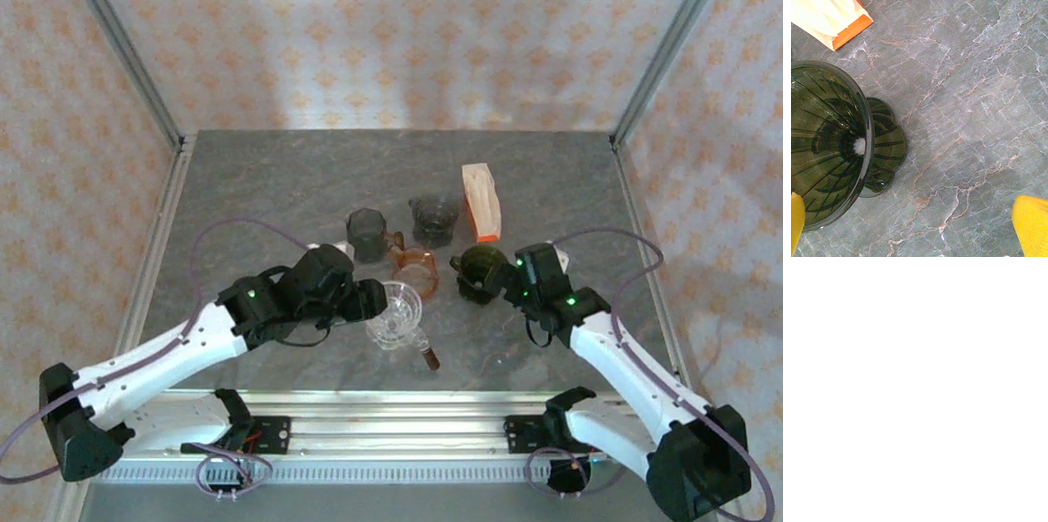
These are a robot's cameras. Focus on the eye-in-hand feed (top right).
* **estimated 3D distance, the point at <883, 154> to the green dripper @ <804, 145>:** 6.5cm
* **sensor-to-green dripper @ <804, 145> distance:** 16.7cm
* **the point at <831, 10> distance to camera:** 18.3cm
